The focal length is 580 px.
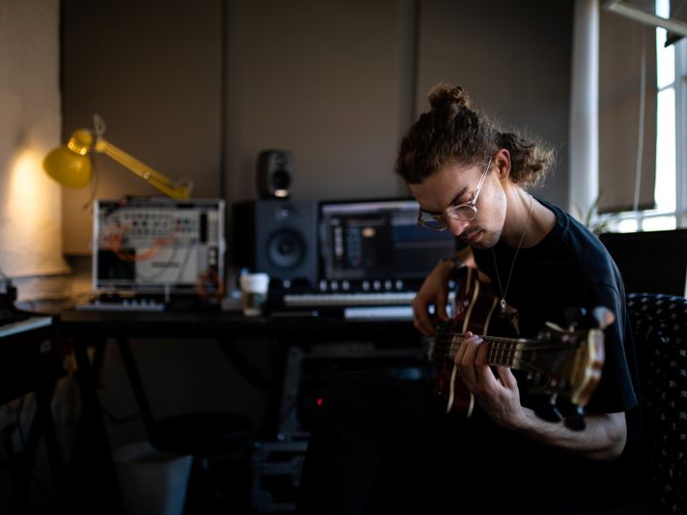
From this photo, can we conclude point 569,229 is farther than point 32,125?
No

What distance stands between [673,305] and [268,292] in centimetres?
162

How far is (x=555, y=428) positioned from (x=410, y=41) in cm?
229

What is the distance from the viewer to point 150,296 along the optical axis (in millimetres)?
2497

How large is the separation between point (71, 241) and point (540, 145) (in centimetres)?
225

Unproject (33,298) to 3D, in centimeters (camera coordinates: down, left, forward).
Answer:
(17, 133, 252)

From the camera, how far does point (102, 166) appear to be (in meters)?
2.81

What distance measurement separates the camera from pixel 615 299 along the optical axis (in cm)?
105

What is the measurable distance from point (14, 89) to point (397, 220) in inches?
65.3

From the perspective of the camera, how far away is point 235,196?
9.37 feet

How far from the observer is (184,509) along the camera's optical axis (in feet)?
7.55

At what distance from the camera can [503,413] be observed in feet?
3.52

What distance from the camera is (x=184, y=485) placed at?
89.6 inches

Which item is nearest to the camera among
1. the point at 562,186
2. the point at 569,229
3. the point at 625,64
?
the point at 569,229

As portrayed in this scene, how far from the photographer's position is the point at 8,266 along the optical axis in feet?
7.48

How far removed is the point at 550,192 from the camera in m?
2.78

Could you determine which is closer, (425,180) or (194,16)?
(425,180)

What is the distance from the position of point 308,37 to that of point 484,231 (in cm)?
197

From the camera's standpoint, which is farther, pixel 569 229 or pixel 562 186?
pixel 562 186

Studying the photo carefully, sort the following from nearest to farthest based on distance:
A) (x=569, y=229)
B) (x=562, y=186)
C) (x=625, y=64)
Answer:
1. (x=569, y=229)
2. (x=625, y=64)
3. (x=562, y=186)

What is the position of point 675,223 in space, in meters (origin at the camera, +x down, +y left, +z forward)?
(-0.13, -1.25, 2.13)

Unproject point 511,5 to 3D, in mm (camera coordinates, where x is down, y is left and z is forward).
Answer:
(-1262, -842, 2862)

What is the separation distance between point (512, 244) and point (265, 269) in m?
1.40
